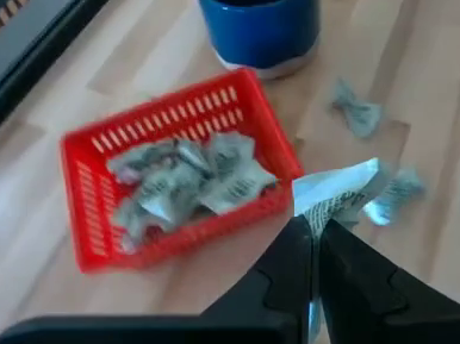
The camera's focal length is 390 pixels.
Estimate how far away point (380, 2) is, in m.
0.397
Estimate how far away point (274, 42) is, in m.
0.320
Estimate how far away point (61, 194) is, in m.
0.325
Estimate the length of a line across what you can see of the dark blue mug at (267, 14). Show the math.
True span ≈ 9.5 cm
Endpoints: (204, 14), (318, 14)
Span in pixels = 318 - 204 = 114 px
